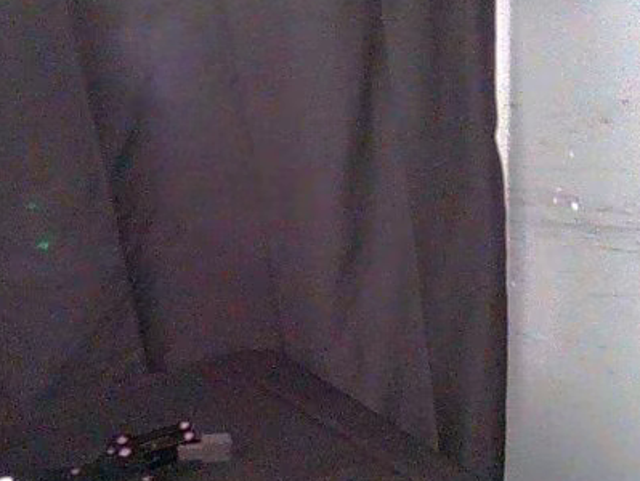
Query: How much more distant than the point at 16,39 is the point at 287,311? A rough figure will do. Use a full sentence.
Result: The depth offset of the point at 287,311 relative to the point at 16,39 is 0.19 metres.
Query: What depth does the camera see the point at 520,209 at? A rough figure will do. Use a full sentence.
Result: From the lens, the point at 520,209 is about 0.83 metres away.
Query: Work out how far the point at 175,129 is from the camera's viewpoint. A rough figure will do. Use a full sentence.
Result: The camera depth at the point at 175,129 is 0.75 metres.
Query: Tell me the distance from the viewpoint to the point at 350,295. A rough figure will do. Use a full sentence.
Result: The camera sees the point at 350,295 at a depth of 0.85 metres.
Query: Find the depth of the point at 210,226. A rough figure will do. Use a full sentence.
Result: From the viewpoint of this photo, the point at 210,226 is 0.79 metres away.
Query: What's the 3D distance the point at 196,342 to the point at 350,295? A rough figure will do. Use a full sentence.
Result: As the crow flies, the point at 196,342 to the point at 350,295 is 0.21 metres.
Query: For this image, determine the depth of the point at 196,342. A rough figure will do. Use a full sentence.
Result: From the viewpoint of this photo, the point at 196,342 is 0.82 metres away.
